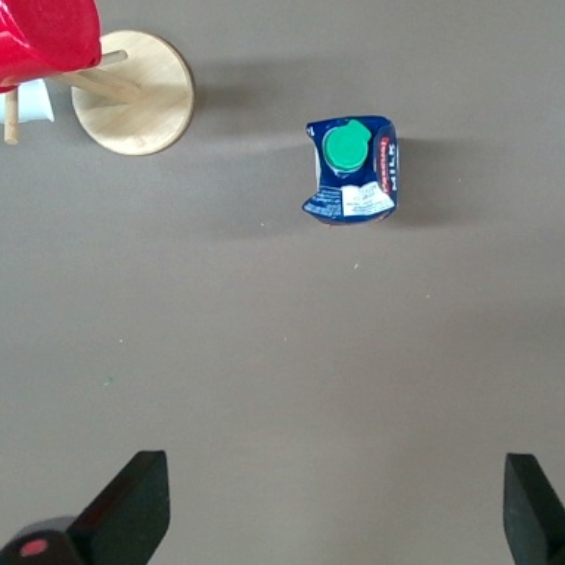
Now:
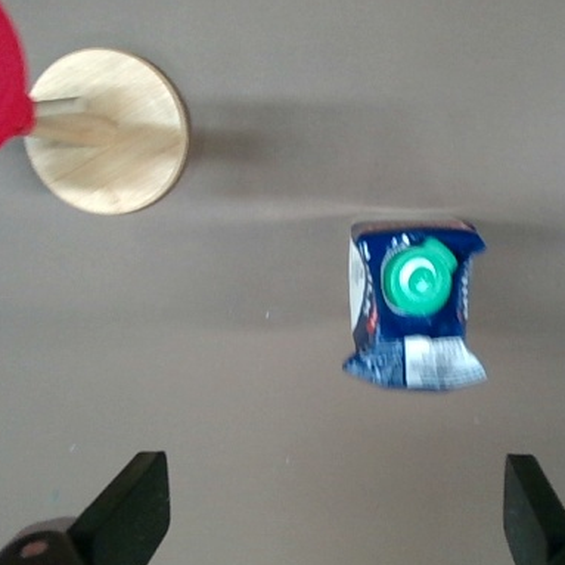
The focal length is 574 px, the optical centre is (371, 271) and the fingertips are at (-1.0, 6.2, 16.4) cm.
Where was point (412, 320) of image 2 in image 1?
[345, 174]
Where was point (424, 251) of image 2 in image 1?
[349, 129]
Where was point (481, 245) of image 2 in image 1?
[389, 125]
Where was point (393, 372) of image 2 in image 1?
[334, 207]
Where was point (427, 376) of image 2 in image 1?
[356, 209]
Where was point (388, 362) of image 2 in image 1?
[331, 201]
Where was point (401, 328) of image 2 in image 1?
[338, 179]
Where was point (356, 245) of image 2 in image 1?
[307, 132]
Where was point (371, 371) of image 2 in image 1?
[320, 206]
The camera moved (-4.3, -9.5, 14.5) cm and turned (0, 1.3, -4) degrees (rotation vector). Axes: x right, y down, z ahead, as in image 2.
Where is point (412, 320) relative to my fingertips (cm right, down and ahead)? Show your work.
In image 1: (345, 174)
Lens distortion: small
With the camera's turn undone = (345, 174) rotated by (0, -1.3, 4) degrees = (339, 172)
Parallax in y = 172 - 320 = -148 px
Pixels from centre = 172 - 271 = -99 px
Depth = (focal length * move down - pixels from centre * move ahead) / parallax = (574 * (-9.5) - (-99) * 14.5) / (-148) = (-5453 - (-1435.5)) / (-148) = -4017.5 / (-148) = 27.1 cm
Right of the camera = (x - centre x) * depth / focal length = (412 - 371) * 27.1 / 574 = 1.9 cm
Down from the camera = (y - centre y) * depth / focal length = (320 - 271) * 27.1 / 574 = 2.3 cm
Offset = (right, down, depth) - fingertips = (1.9, 2.3, 27.1) - (-1.0, 6.2, 16.4) = (2.9, -3.9, 10.7) cm
Between the fingers? no
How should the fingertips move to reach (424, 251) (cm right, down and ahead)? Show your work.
In image 1: (349, 129)
Lens distortion: small
With the camera's turn undone = (349, 129) rotated by (0, -1.3, 4) degrees = (346, 127)
Parallax in y = 127 - 251 = -124 px
Pixels from centre = 127 - 271 = -144 px
Depth = (focal length * move down - pixels from centre * move ahead) / parallax = (574 * (-9.5) - (-144) * 14.5) / (-124) = (-5453 - (-2088)) / (-124) = -3365 / (-124) = 27.1 cm
Right of the camera = (x - centre x) * depth / focal length = (424 - 371) * 27.1 / 574 = 2.5 cm
Down from the camera = (y - centre y) * depth / focal length = (251 - 271) * 27.1 / 574 = -0.9 cm
Offset = (right, down, depth) - fingertips = (2.5, -0.9, 27.1) - (-1.0, 6.2, 16.4) = (3.5, -7.1, 10.7) cm
Between the fingers? no
